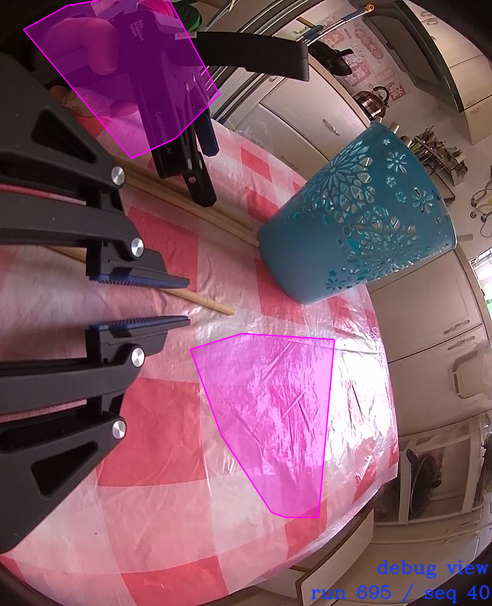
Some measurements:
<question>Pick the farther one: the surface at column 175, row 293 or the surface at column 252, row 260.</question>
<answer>surface at column 252, row 260</answer>
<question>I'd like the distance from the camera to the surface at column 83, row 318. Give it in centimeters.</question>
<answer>9.5</answer>
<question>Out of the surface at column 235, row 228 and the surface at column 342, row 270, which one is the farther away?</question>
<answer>surface at column 235, row 228</answer>
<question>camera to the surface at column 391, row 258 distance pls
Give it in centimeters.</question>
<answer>14.6</answer>
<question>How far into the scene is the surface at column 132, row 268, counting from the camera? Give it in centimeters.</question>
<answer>7.6</answer>
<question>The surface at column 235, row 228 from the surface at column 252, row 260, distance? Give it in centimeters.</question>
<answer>3.5</answer>
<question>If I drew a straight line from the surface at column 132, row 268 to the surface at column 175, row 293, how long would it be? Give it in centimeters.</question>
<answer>6.2</answer>
